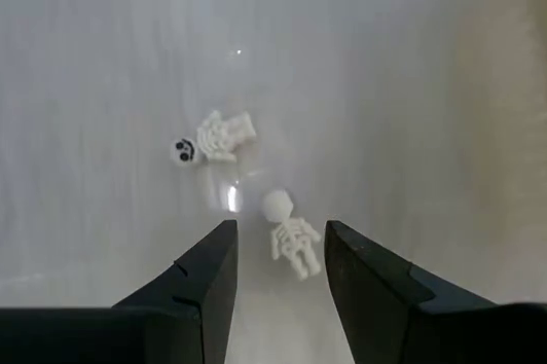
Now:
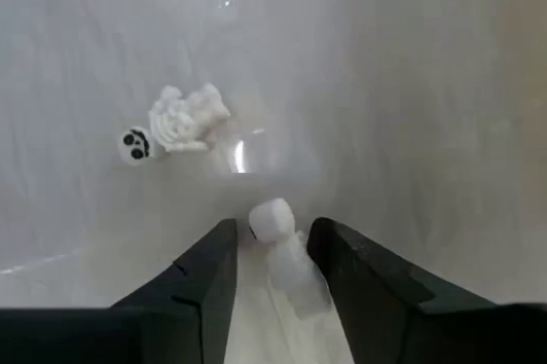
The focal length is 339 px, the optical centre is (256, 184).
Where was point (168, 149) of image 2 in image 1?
[208, 156]
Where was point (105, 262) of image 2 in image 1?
[137, 242]
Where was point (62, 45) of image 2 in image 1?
[138, 72]
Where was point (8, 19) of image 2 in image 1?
[102, 48]
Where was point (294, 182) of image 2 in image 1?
[299, 196]
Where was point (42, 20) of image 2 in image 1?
[127, 52]
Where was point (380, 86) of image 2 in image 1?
[370, 133]
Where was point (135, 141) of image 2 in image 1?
[184, 147]
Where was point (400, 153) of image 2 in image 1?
[380, 184]
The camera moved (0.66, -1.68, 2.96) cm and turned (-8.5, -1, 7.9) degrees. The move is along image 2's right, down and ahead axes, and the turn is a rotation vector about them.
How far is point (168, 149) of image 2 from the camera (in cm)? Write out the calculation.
Match in image 1: (208, 156)
Lens distortion: small
Corrected for the turn = (208, 156) rotated by (8.5, 1, -7.9) degrees = (206, 111)
Shift in x = 206 - 168 = 38 px
Pixels from centre = 206 - 256 = -50 px
Depth = (focal length * move right - pixels from centre * move ahead) / shift = (339 * 0.66 - (-50) * 2.96) / 38 = (223.74 - (-148)) / 38 = 371.74 / 38 = 9.8 cm
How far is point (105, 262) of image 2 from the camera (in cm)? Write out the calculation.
Match in image 1: (137, 242)
Lens distortion: small
Corrected for the turn = (137, 242) rotated by (8.5, 1, -7.9) degrees = (151, 206)
Shift in y = 206 - 262 = -56 px
Pixels from centre = 206 - 184 = 22 px
Depth = (focal length * move down - pixels from centre * move ahead) / shift = (339 * (-1.68) - 22 * 2.96) / (-56) = (-569.52 - 65.12) / (-56) = -634.64 / (-56) = 11.3 cm
